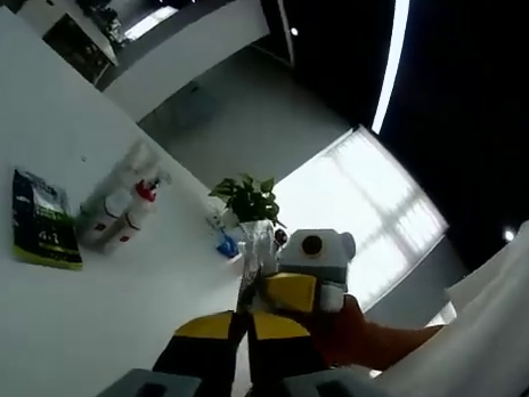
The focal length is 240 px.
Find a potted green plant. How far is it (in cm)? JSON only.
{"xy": [249, 197], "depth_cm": 116.9}
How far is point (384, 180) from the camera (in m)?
2.370
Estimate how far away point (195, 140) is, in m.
3.085
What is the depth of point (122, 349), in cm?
24.9
